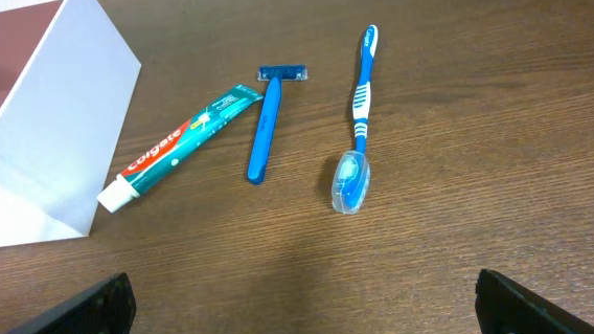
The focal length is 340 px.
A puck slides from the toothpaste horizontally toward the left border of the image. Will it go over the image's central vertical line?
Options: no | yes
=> no
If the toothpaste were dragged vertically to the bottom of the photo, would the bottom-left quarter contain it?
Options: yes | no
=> yes
